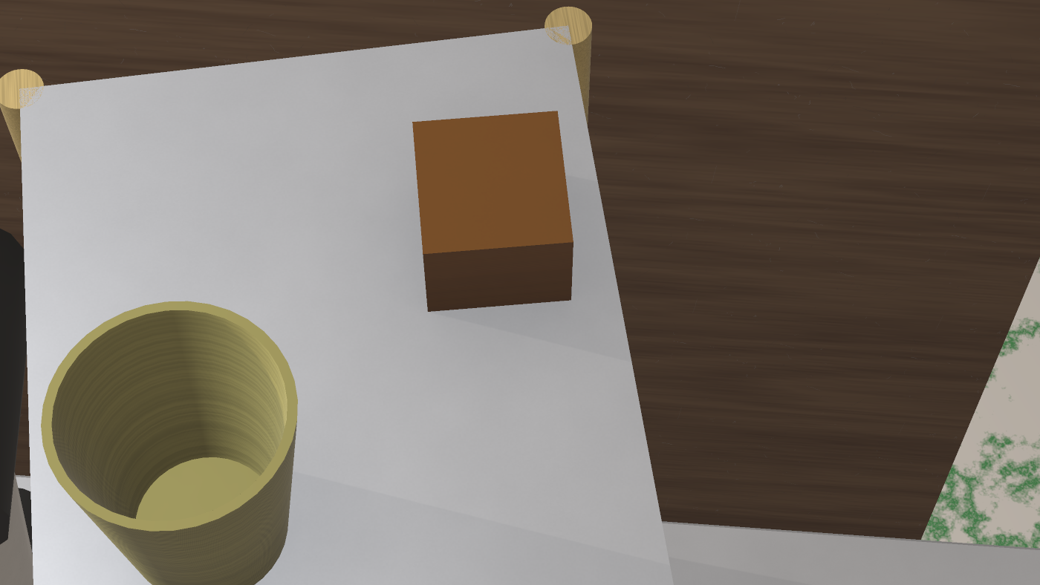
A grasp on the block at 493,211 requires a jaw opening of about 0.048 m.
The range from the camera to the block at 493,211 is 0.679 m.
